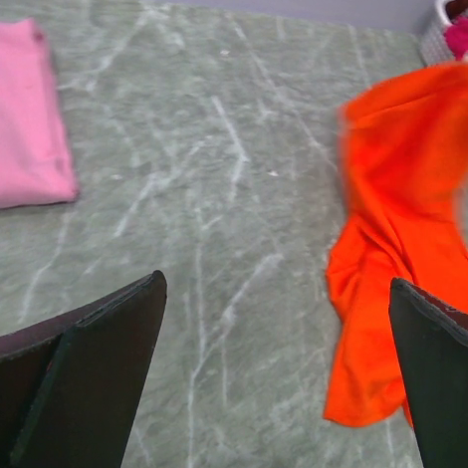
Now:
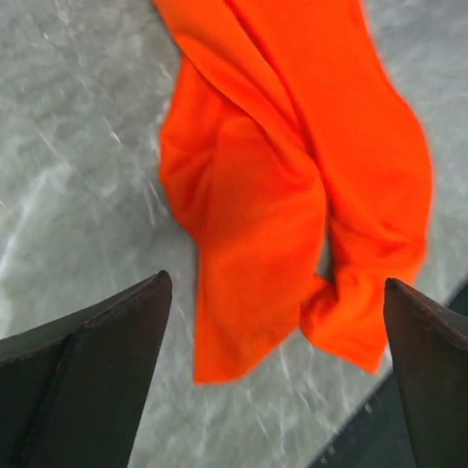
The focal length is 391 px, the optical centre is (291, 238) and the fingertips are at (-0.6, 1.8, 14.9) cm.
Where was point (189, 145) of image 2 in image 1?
[346, 261]
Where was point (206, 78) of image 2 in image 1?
[363, 230]
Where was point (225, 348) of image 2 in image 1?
[350, 394]
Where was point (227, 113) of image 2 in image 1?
[370, 249]
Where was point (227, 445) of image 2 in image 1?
out of view
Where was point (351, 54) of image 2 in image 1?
[443, 235]
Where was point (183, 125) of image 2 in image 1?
[344, 251]
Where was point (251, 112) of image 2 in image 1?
[387, 250]
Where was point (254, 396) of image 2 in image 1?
[364, 456]
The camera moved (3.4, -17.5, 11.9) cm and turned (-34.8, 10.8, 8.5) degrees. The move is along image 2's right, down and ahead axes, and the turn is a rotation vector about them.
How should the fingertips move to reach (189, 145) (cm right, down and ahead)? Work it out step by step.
Same point in image 1: (346, 261)
Lens distortion: small
Corrected for the turn = (346, 261) rotated by (34.8, -10.8, -8.5) degrees = (256, -4)
Disparity in y = -4 - 145 = -149 px
Pixels from centre = -4 - 238 = -242 px
Depth = (focal length × move down - pixels from centre × move ahead) / disparity = (391 × (-17.5) - (-242) × 11.9) / (-149) = (-6842.5 - (-2879.8)) / (-149) = -3962.7 / (-149) = 26.6 cm
Right of the camera = (x - centre x) × depth / focal length = (189 - 291) × 26.6 / 391 = -6.9 cm
Down from the camera = (y - centre y) × depth / focal length = (145 - 238) × 26.6 / 391 = -6.3 cm
Offset = (right, down, depth) - fingertips = (-6.9, -6.3, 26.6) - (-0.6, 1.8, 14.9) = (-6.3, -8.1, 11.7) cm
Would the fingertips close on that exact spot? no
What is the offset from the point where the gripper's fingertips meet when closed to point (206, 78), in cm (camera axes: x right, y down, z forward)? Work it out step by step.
Same point in image 1: (363, 230)
Lens distortion: small
Corrected for the turn = (363, 230) rotated by (34.8, -10.8, -8.5) degrees = (271, -51)
Disparity in y = -51 - 78 = -129 px
Pixels from centre = -51 - 238 = -289 px
Depth = (focal length × move down - pixels from centre × move ahead) / disparity = (391 × (-17.5) - (-289) × 11.9) / (-129) = (-6842.5 - (-3439.1)) / (-129) = -3403.4 / (-129) = 26.4 cm
Right of the camera = (x - centre x) × depth / focal length = (206 - 291) × 26.4 / 391 = -5.7 cm
Down from the camera = (y - centre y) × depth / focal length = (78 - 238) × 26.4 / 391 = -10.8 cm
Offset = (right, down, depth) - fingertips = (-5.7, -10.8, 26.4) - (-0.6, 1.8, 14.9) = (-5.1, -12.6, 11.5) cm
Would the fingertips close on that exact spot? no
